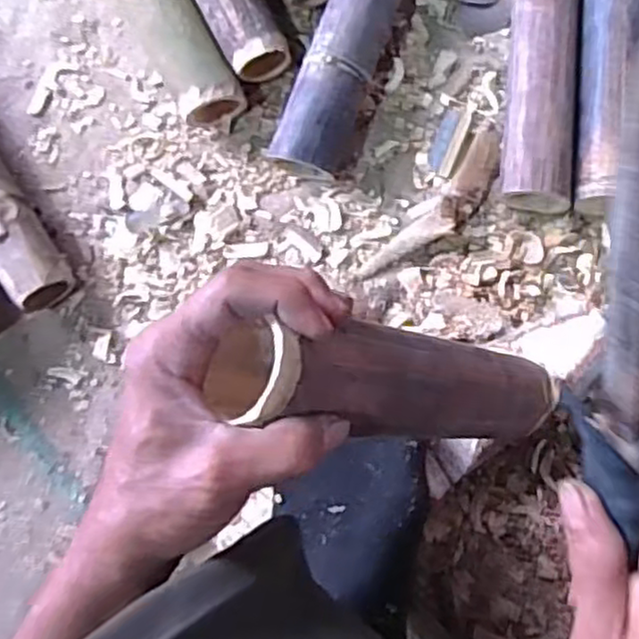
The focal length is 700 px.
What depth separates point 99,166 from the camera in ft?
2.19

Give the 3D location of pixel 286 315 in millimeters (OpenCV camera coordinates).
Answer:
(-11, -4, 317)

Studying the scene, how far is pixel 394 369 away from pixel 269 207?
11.98 inches

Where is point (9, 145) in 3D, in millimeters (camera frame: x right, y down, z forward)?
(-266, -162, 679)

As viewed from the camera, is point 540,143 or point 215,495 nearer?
point 215,495

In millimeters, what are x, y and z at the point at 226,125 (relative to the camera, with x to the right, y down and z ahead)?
(-78, -179, 644)

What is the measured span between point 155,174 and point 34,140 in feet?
0.39

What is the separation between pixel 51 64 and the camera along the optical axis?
685 millimetres

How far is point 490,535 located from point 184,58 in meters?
0.47

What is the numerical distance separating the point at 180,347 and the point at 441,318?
305mm

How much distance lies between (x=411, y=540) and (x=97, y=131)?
1.485 feet

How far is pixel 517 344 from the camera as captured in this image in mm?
529

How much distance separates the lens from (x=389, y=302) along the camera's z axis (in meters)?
0.59

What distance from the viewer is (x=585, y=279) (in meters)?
0.57

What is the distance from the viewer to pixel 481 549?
0.57m

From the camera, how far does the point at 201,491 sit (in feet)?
1.03

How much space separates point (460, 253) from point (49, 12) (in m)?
0.45

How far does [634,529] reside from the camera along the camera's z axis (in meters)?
0.30

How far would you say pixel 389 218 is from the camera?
60.9cm

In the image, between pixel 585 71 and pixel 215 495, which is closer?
pixel 215 495
